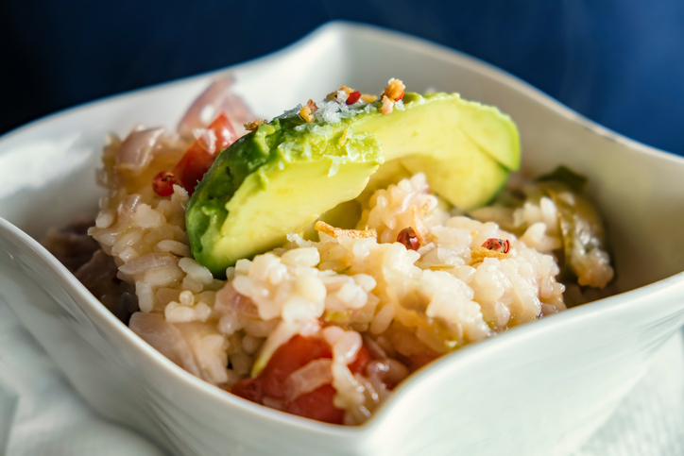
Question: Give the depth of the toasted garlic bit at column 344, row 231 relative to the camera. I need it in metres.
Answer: 0.193 m.

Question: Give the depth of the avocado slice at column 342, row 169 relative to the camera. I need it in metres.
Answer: 0.182 m.

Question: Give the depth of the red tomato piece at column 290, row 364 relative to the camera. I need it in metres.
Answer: 0.170 m.

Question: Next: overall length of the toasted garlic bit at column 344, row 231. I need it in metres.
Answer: 0.015 m.

